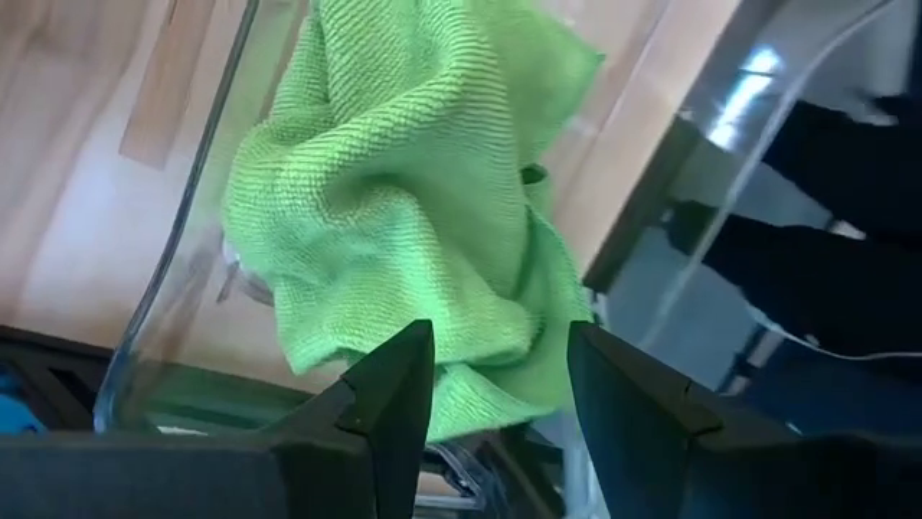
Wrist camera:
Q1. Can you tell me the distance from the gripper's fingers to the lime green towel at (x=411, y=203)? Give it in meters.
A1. 0.060 meters

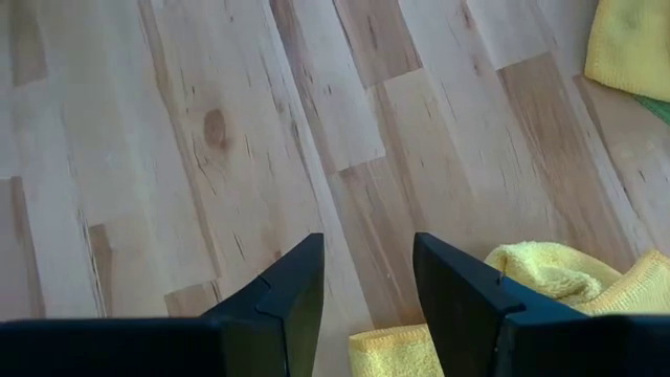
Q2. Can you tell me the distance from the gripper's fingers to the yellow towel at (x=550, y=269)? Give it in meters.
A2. 0.131 meters

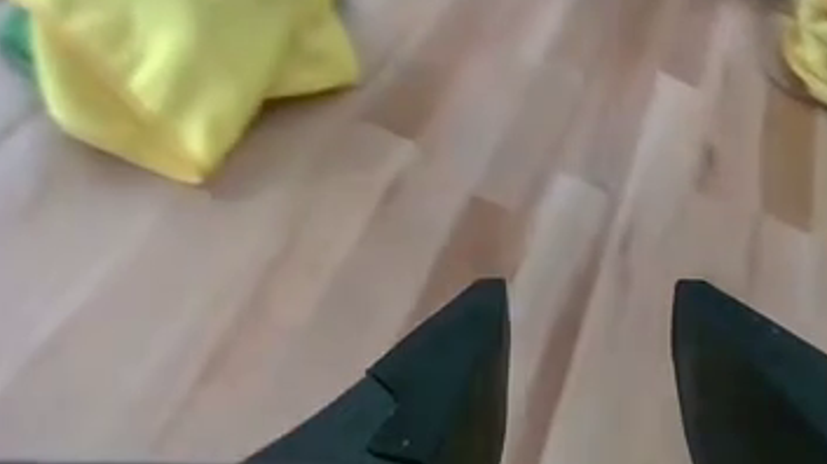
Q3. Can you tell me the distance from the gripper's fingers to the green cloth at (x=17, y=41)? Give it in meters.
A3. 0.410 meters

